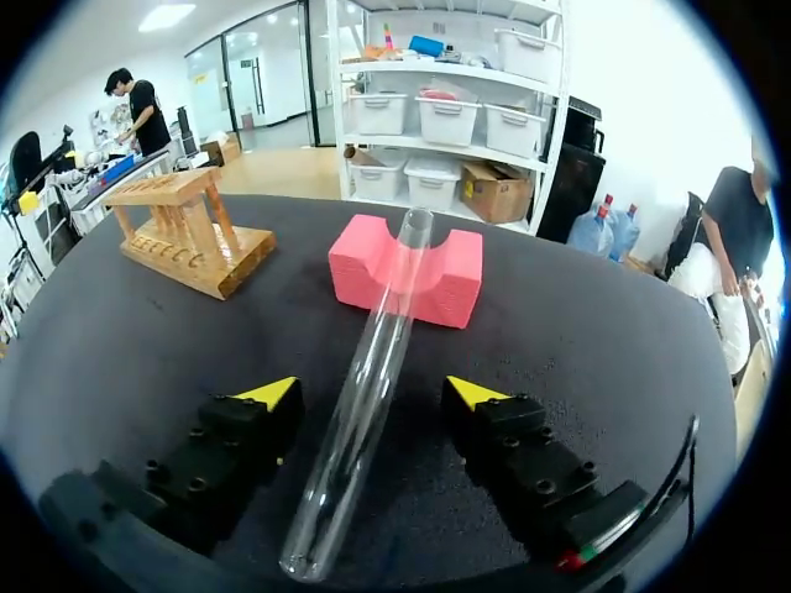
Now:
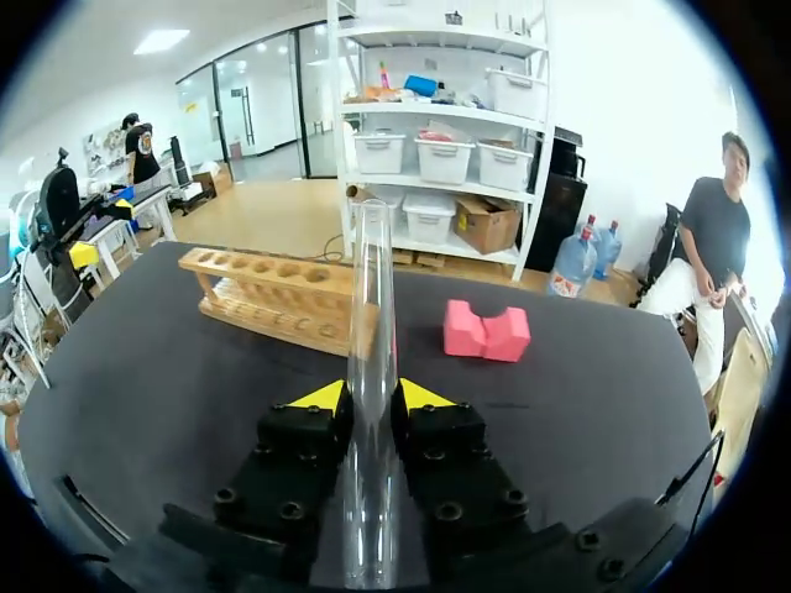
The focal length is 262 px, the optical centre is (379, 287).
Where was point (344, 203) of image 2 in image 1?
[342, 165]
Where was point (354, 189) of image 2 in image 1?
[352, 150]
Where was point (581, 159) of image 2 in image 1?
[600, 134]
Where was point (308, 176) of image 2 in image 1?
[317, 144]
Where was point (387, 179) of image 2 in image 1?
[388, 141]
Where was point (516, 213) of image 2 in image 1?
[527, 183]
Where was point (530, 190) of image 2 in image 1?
[543, 159]
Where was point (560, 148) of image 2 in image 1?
[577, 120]
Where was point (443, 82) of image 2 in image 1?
[451, 45]
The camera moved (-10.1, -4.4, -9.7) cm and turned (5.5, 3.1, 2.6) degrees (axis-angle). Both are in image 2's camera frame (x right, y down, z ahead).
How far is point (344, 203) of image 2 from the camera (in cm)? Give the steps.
Match in image 1: (342, 165)
Lens distortion: too large to triangulate
Depth ≈ 152.2 cm
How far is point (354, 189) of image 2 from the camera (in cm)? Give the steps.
Match in image 1: (352, 150)
Lens distortion: too large to triangulate
Depth ≈ 146.3 cm
